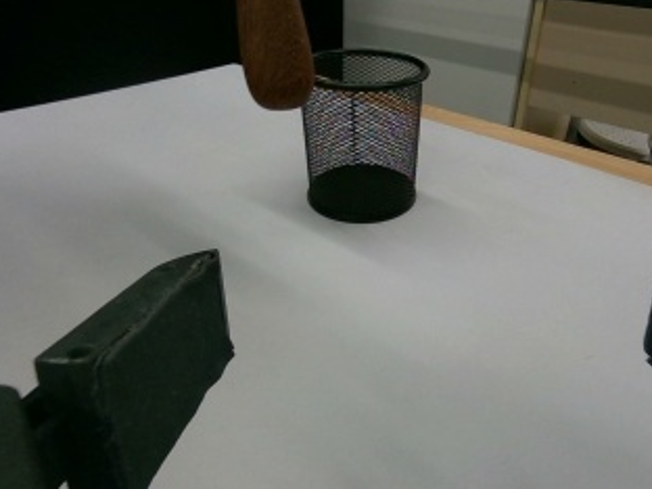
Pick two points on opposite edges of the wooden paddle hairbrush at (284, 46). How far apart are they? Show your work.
Real size: about 2.9 cm
Opposite edges: (240, 50), (311, 44)
Apparent size = sqrt((311 - 240)^2 + (50 - 44)^2) = 71 px
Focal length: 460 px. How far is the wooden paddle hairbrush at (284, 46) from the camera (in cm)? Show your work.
Distance from the camera = focal length * real size / apparent size = 460 * 2.9 / 71 = 18.8 cm
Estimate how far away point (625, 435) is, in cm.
19.0
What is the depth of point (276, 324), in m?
0.24
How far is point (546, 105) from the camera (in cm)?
145.5
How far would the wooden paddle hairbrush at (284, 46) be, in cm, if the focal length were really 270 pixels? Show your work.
Distance from the camera = focal length * real size / apparent size = 270 * 2.9 / 71 = 11.0 cm
